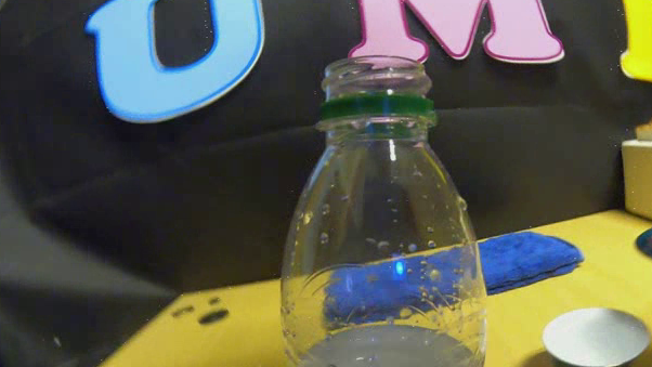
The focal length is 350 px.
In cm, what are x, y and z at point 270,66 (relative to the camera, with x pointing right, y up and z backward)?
(-8.7, 19.6, -48.8)

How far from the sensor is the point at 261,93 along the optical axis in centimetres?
49.8

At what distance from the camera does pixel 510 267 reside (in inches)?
14.54

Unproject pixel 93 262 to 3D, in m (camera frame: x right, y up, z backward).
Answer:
(-0.486, -0.148, -0.587)

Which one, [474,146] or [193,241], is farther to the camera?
[193,241]

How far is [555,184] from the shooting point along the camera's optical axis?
531mm

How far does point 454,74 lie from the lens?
48.3cm

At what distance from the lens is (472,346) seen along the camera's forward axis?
79 mm

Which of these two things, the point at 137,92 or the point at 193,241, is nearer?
the point at 137,92

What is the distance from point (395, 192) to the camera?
8.2 centimetres

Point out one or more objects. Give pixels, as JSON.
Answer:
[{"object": "open teacup", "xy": [595, 348]}, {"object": "water bottle", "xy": [383, 302]}]

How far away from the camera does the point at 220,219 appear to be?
0.56 meters

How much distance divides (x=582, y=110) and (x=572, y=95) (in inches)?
1.50

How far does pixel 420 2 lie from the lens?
45.4 centimetres

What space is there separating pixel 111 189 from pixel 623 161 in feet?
3.17

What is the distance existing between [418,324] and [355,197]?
3.8 centimetres

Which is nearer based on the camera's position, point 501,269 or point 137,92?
point 501,269

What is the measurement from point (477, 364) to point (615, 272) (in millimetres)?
394
